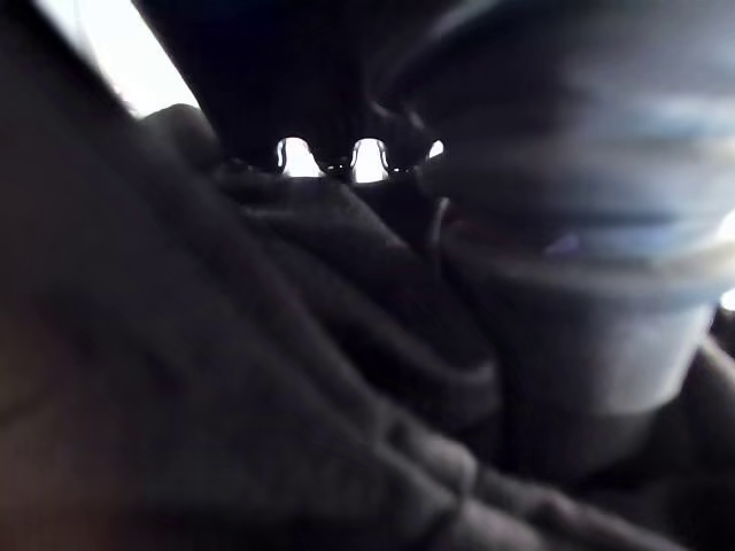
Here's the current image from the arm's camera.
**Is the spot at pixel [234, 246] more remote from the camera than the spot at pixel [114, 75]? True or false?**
False

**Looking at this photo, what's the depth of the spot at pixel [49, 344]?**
From where the picture was taken, the spot at pixel [49, 344] is about 1.9 inches away.

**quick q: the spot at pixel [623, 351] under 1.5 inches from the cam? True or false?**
False

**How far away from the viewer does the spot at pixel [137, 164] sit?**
In this image, the depth of the spot at pixel [137, 164] is roughly 2.4 inches.

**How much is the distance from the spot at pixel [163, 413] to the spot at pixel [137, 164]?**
The direct distance between the spot at pixel [163, 413] and the spot at pixel [137, 164] works out to 1.7 inches.

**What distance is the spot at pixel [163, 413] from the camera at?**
The spot at pixel [163, 413] sits 1.9 inches from the camera.

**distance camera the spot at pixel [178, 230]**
The distance from the camera to the spot at pixel [178, 230] comes out to 2.4 inches.

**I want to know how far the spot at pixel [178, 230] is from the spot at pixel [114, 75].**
The vector from the spot at pixel [178, 230] to the spot at pixel [114, 75] has a length of 4.1 inches.

